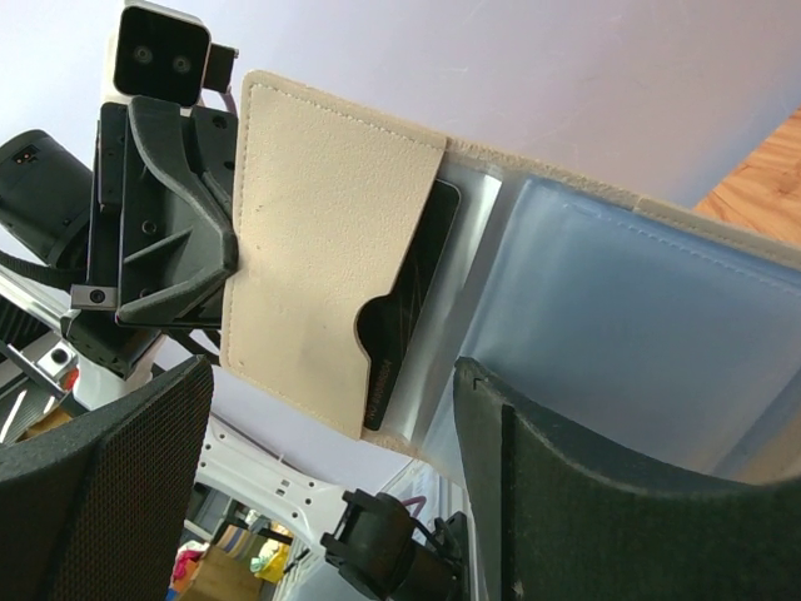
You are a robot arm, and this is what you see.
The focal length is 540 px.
### If you walked around to the far side and faced the camera, would the pale blue card seen at (x=641, y=338) be on your right or left relative to the black card seen at (x=406, y=307)?
left

### Is this statement true or false: the pale blue card seen at (x=641, y=338) is not to the right of the black card seen at (x=406, y=307)?
false

